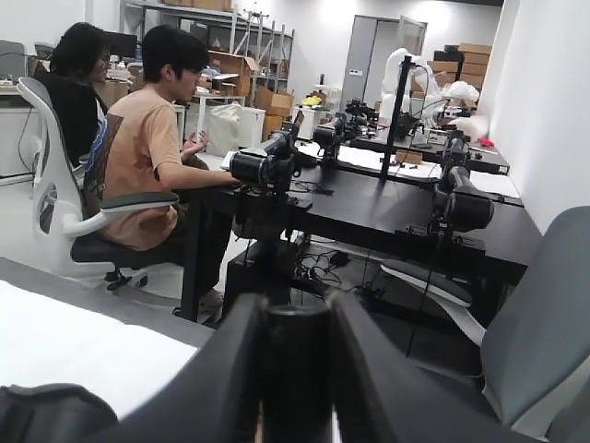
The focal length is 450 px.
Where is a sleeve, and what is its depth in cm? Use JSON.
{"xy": [162, 142], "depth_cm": 150.2}
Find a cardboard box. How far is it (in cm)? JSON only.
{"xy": [477, 48], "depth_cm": 570.9}
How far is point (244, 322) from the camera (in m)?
0.098
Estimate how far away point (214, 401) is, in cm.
7.1
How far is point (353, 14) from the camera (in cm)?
679.0
